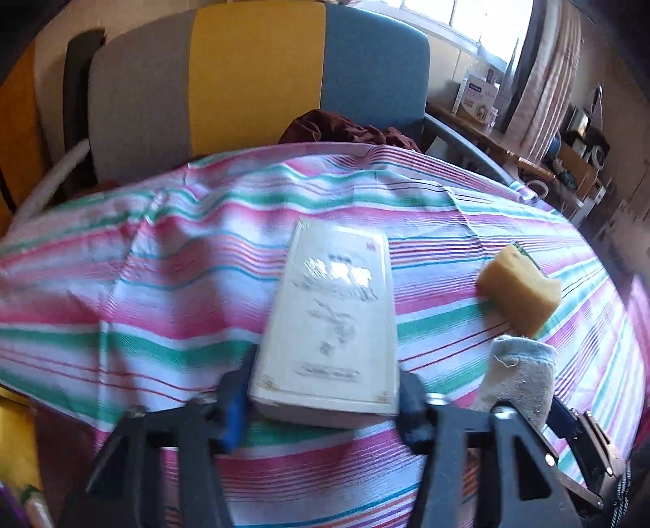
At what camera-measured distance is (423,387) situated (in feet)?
0.278

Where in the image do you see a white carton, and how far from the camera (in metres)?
(333,317), 0.101 metres

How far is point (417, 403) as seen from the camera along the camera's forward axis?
0.076 m

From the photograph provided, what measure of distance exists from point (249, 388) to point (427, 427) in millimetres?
66

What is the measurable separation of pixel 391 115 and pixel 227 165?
62.7 centimetres

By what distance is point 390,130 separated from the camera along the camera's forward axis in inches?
17.41

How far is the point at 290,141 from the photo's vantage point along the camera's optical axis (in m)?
0.411

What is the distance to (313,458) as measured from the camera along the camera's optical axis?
10.1cm

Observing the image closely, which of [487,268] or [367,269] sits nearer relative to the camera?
[367,269]

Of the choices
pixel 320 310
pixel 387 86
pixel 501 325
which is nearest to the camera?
pixel 320 310

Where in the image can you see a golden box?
(16, 439)

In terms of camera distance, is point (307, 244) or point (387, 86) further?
point (387, 86)

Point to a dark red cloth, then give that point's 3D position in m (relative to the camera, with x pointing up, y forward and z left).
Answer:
(345, 126), at (0.306, 0.417, -0.052)

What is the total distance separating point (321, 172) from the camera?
0.848 feet

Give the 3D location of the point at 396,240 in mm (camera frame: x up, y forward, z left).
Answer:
(37, 210, -67)

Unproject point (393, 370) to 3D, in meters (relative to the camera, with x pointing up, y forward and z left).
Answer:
(-0.033, 0.089, -0.028)

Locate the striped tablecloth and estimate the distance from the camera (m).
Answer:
(163,284), 0.152 m

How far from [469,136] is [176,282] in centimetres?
99.8

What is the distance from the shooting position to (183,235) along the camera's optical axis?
0.171 metres

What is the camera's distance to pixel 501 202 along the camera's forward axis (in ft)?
1.052

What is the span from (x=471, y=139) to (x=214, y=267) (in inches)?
37.96
